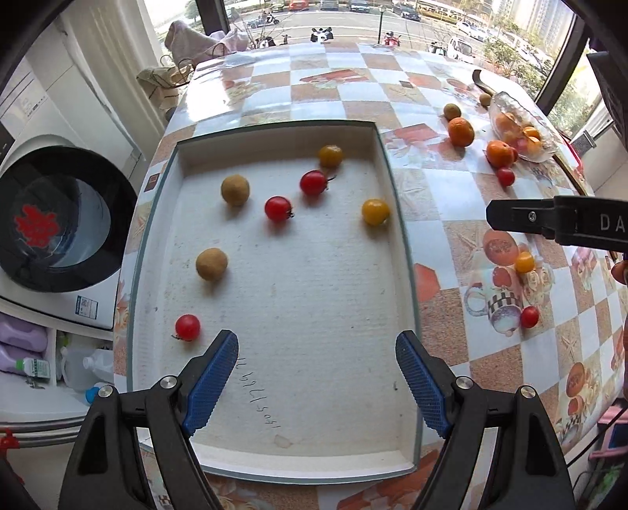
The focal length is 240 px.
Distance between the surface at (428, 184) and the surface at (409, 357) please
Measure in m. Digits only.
0.186
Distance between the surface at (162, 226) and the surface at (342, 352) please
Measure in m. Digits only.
0.193
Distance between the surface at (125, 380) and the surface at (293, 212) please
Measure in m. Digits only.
0.230
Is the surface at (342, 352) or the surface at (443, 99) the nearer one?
surface at (342, 352)
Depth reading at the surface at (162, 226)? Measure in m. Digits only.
0.192
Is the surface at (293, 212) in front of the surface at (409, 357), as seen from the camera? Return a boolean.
false
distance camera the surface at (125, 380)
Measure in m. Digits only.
0.159
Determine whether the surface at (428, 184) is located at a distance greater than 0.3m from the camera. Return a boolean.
false
